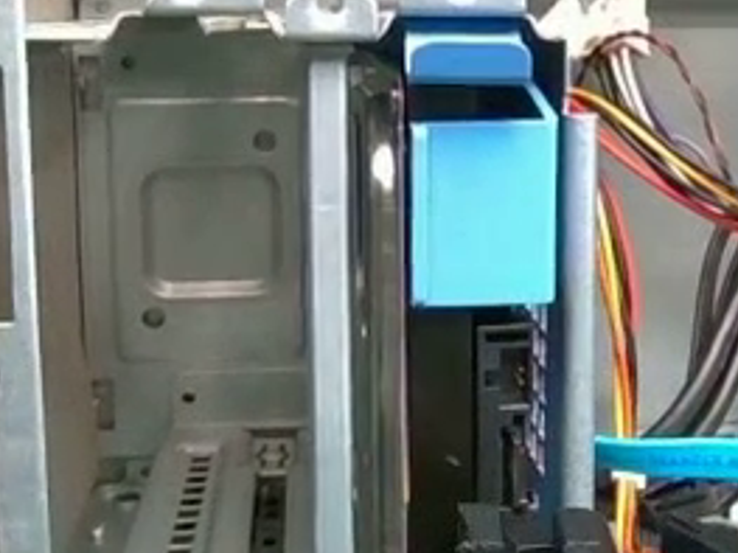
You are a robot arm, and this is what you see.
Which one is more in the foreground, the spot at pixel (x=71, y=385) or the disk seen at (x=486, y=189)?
The disk seen at (x=486, y=189)

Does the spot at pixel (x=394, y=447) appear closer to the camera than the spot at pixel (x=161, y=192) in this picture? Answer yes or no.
Yes

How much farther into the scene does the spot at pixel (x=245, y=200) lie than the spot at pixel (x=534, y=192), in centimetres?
~15.6 cm

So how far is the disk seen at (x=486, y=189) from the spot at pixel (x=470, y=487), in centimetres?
~4.6 cm

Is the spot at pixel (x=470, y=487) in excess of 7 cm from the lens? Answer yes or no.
Yes

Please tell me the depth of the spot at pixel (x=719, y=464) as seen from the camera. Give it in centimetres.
~21.8 cm

